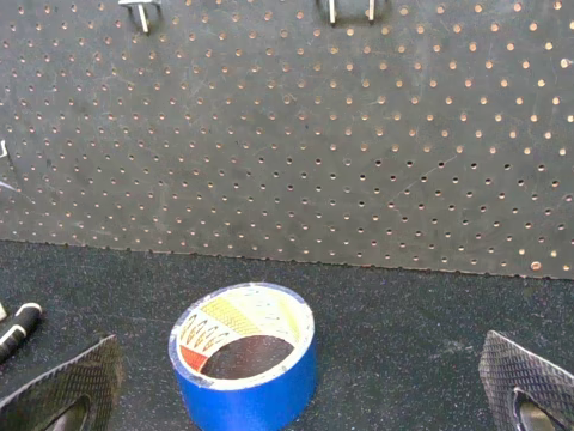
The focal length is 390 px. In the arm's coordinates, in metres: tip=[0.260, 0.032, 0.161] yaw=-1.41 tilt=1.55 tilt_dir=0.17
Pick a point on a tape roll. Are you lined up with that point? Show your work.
Tape roll: at (244, 352)
Going straight down, the gripper lands: below the image
Gap right in the image ≈ -0.052 m
Gap up in the image ≈ 0.134 m
Image right, in the arm's axes = (cos(yaw), sin(yaw)) = (cos(-1.41), sin(-1.41)) = (0.160, -0.987)
Image up, in the arm's axes = (-sin(yaw), cos(yaw)) = (0.987, 0.160)
Move = gap right * image right + gap up * image up = -0.052 * (0.160, -0.987) + 0.134 * (0.987, 0.160) = (0.124, 0.073) m
Target = tip + move = (0.260, 0.032) + (0.124, 0.073) = (0.384, 0.105) m
Distance to move = sqrt(0.124^2 + 0.073^2) = 0.144 m
Lined up (within 0.02 m)? 0.144 >= 0.02, so no
